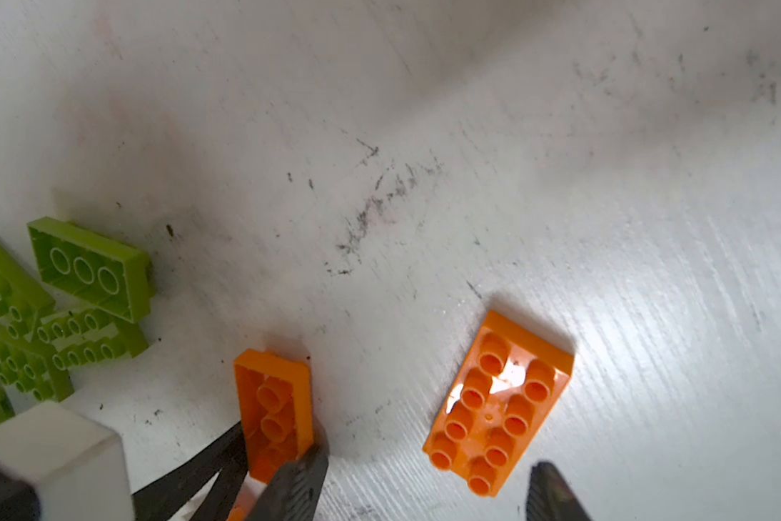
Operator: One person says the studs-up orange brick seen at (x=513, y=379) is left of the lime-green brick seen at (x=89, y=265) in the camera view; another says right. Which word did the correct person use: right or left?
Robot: right
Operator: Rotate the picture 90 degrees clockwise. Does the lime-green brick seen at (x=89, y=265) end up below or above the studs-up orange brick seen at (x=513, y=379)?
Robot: above
